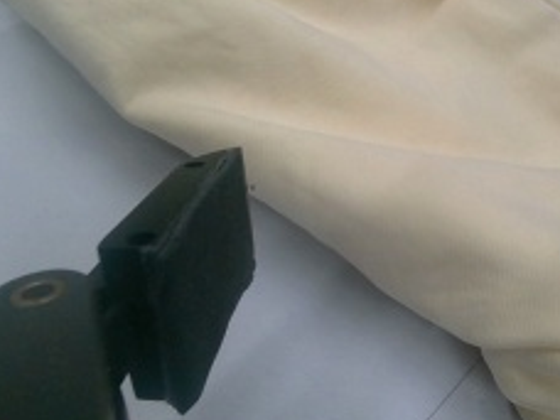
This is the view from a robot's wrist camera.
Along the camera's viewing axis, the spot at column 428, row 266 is 15 cm out.
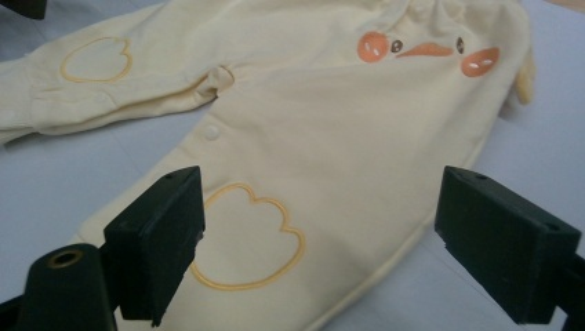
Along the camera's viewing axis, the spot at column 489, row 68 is 20 cm out.
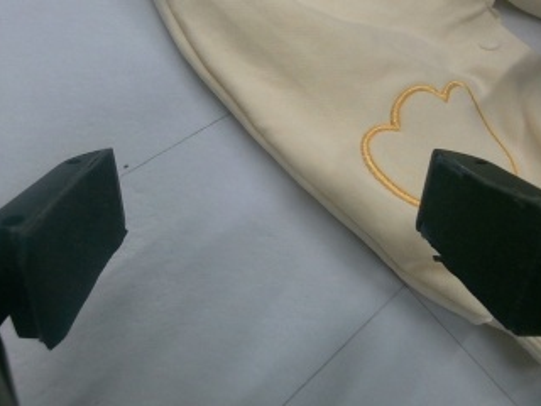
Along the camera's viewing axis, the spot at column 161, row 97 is 15 cm out.
